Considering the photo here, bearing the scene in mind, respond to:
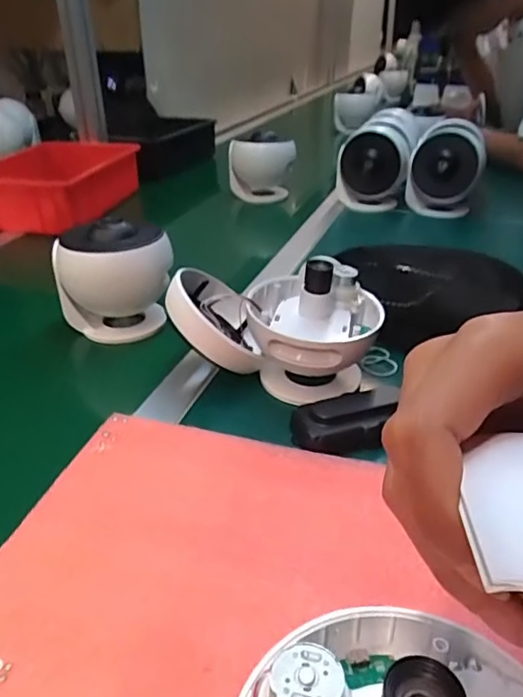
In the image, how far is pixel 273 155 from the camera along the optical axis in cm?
102.0

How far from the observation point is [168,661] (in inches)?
11.19

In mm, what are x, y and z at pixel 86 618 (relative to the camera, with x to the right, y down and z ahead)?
(-95, 147, 304)

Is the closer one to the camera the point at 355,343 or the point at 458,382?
the point at 458,382

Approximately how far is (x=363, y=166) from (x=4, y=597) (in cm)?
84.0

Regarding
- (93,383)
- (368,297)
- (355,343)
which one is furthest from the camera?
(93,383)

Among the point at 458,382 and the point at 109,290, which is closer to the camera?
the point at 458,382

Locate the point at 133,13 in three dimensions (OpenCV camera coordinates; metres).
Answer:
(-0.338, -0.888, 1.475)

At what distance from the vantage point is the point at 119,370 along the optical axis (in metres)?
0.61

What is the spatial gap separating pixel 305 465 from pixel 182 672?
0.17 meters

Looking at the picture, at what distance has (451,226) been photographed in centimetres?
87.2

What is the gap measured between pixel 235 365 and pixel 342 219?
0.51 metres

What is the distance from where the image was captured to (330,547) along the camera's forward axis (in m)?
0.34

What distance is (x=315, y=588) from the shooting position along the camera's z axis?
317mm

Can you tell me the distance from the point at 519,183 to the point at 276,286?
0.81m

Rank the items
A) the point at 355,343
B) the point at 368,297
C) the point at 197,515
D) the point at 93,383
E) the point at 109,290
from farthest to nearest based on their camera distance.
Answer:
the point at 93,383 > the point at 109,290 > the point at 368,297 > the point at 355,343 > the point at 197,515

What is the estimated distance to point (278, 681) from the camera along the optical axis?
182mm

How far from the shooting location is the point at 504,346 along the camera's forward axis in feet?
0.48

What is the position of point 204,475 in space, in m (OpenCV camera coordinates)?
(-0.041, 0.091, 0.399)

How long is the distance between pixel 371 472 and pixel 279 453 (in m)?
0.07

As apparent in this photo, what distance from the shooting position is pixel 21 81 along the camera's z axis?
1933mm

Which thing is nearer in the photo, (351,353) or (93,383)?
(351,353)

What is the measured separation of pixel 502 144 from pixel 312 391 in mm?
839
